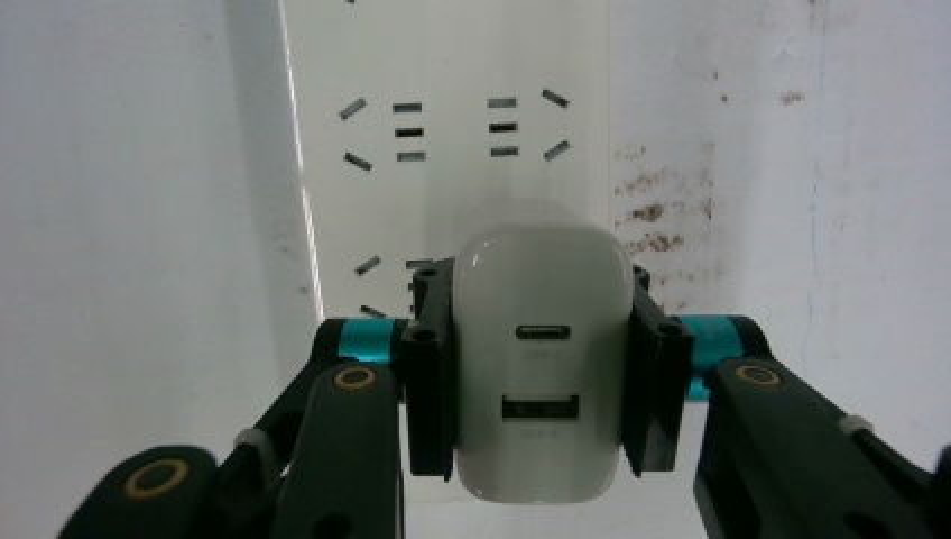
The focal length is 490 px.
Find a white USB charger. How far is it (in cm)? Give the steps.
Position in the image: (539, 360)
Edge pixels: (460, 363), (622, 363)
Size in pixels = 622 - 460 = 162 px
Real size ~ 2.9 cm
Depth = focal length * real size / size in pixels = 490 * 2.9 / 162 = 8.8 cm
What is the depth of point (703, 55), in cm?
15.8
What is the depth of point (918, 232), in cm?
17.3
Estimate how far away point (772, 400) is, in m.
0.065
